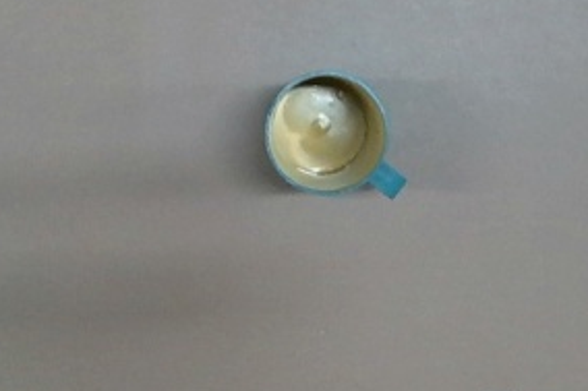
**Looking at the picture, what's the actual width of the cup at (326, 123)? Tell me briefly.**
Around 0.092 m, I'd say.

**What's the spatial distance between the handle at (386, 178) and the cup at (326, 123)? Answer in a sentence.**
I get 0.064 m.

